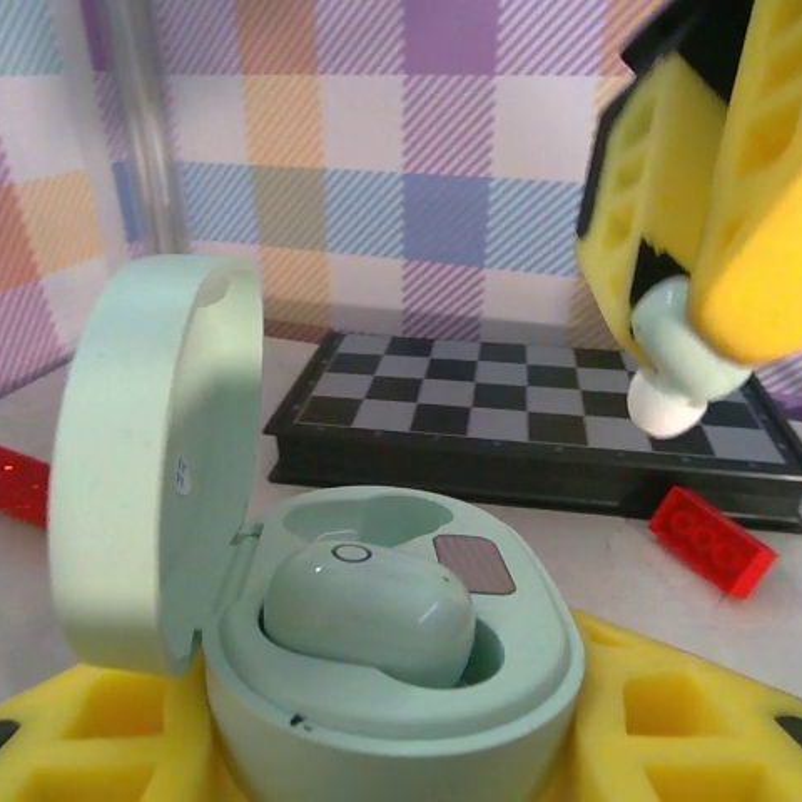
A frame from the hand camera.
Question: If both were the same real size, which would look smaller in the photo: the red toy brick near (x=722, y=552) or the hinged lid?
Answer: The red toy brick.

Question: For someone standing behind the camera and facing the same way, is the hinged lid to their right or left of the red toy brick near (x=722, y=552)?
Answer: Left.

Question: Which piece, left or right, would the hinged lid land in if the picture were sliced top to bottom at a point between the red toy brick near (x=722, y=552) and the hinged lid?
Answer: Left.

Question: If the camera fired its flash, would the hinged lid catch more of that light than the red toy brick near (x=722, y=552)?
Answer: Yes.

